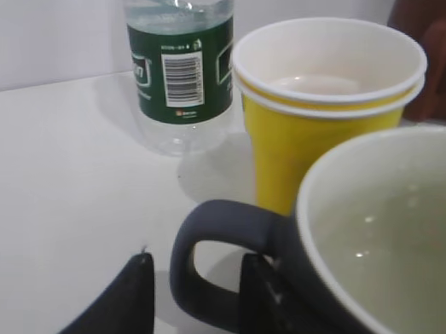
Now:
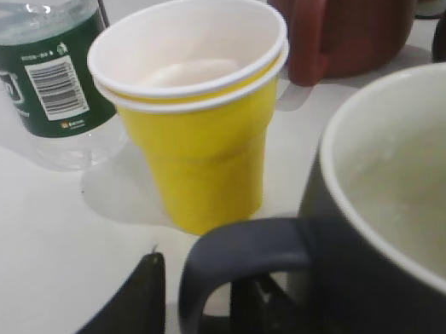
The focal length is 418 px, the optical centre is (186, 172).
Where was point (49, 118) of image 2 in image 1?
[168, 105]
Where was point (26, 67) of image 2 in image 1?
[162, 56]
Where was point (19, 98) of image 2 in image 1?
[146, 81]
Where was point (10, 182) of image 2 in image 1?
[115, 155]
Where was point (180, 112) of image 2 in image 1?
[314, 119]
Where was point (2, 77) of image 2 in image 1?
[136, 60]
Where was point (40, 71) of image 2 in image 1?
[173, 61]
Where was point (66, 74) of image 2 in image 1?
[194, 68]
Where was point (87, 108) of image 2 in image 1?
[202, 102]
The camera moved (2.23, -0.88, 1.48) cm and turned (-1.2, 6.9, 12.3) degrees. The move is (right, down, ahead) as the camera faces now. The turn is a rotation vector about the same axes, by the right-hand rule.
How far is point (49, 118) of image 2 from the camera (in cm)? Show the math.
Same point in image 1: (168, 105)
Lens distortion: small
Corrected for the turn = (168, 105) rotated by (1.2, -6.9, -12.3) degrees = (102, 106)
Parallax in x = 102 - 49 = 53 px
Pixels from centre = 102 - 186 = -84 px
Depth = (focal length * move right - pixels from centre * move ahead) / parallax = (418 * 2.23 - (-84) * 1.48) / 53 = (932.14 - (-124.32)) / 53 = 1056.46 / 53 = 19.9 cm
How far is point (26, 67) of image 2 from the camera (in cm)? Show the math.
Same point in image 1: (162, 56)
Lens distortion: small
Corrected for the turn = (162, 56) rotated by (1.2, -6.9, -12.3) degrees = (85, 58)
Parallax in x = 85 - 26 = 59 px
Pixels from centre = 85 - 186 = -101 px
Depth = (focal length * move right - pixels from centre * move ahead) / parallax = (418 * 2.23 - (-101) * 1.48) / 59 = (932.14 - (-149.48)) / 59 = 1081.62 / 59 = 18.3 cm
